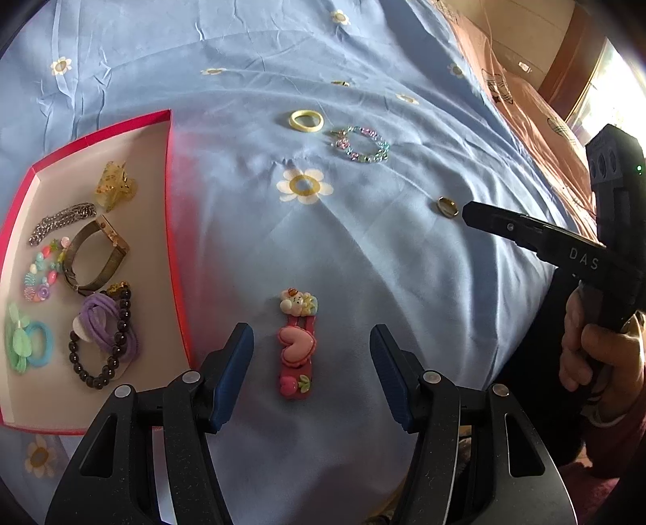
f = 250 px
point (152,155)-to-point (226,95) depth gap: 4.8cm
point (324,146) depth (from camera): 22.8cm
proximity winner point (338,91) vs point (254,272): Point (254,272)
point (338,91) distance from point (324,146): 13.8cm
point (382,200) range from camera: 19.7cm
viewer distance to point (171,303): 13.2cm
